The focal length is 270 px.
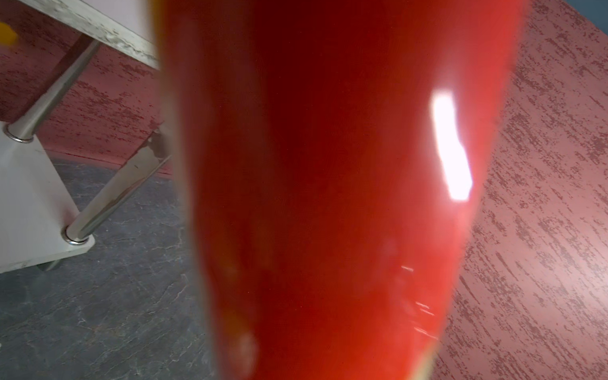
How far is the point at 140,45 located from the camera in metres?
0.185

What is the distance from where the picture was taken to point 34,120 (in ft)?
1.216

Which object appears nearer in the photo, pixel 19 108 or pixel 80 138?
pixel 19 108

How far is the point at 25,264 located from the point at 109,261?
0.144 m

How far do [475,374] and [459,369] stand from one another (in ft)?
0.097

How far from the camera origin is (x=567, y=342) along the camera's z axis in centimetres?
50.2

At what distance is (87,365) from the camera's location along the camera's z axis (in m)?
0.338

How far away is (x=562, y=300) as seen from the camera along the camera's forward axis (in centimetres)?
51.1

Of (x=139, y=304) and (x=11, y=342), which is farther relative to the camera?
(x=139, y=304)

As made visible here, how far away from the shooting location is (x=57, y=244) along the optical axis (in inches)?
13.18

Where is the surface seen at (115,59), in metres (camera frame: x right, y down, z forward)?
(-0.300, -0.193, 0.441)

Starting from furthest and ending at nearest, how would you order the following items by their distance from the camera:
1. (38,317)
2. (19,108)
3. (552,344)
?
(552,344), (19,108), (38,317)

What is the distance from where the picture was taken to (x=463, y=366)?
558mm

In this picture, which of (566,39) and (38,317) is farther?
(566,39)

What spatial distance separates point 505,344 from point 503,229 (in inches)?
8.75

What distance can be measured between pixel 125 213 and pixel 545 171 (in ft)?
2.786

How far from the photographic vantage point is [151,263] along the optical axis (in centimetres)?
50.6

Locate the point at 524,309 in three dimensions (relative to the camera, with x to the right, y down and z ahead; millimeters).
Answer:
(452, 229, 532)

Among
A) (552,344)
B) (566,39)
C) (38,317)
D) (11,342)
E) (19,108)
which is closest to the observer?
(11,342)

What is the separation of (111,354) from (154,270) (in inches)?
6.02

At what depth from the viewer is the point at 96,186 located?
513mm

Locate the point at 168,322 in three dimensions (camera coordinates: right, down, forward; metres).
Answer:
(-0.234, 0.214, 0.459)

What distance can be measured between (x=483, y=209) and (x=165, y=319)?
0.664 m
